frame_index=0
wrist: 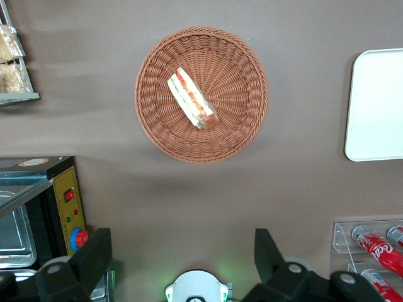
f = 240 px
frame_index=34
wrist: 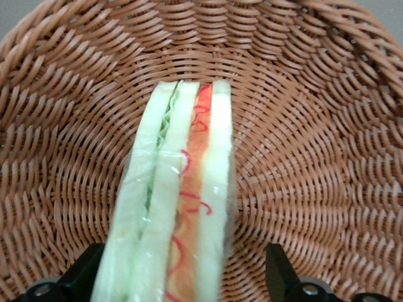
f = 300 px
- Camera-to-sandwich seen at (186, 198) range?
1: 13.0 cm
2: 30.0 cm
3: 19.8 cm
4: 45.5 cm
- 1
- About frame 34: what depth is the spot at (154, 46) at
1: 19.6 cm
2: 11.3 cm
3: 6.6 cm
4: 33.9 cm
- 1
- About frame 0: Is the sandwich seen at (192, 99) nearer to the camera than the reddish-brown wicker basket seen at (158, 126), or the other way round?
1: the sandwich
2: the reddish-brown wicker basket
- 1
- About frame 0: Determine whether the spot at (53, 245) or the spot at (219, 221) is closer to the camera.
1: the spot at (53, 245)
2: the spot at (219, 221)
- 1
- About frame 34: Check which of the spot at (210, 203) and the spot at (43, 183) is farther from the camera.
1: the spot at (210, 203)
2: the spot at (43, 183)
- 2
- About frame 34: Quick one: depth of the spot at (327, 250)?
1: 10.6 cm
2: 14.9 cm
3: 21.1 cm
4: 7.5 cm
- 3
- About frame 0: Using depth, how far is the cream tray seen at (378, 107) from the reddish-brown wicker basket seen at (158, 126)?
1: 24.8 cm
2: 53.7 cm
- 2
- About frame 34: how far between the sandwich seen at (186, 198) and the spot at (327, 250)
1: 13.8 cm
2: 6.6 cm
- 1
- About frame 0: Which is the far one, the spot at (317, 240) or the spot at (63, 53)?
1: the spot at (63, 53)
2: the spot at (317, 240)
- 2
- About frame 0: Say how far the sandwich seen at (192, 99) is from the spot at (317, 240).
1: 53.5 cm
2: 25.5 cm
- 1
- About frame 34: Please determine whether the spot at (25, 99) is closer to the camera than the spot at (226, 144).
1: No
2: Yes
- 1
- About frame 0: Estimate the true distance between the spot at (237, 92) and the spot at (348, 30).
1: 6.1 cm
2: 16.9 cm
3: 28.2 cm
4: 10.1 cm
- 3
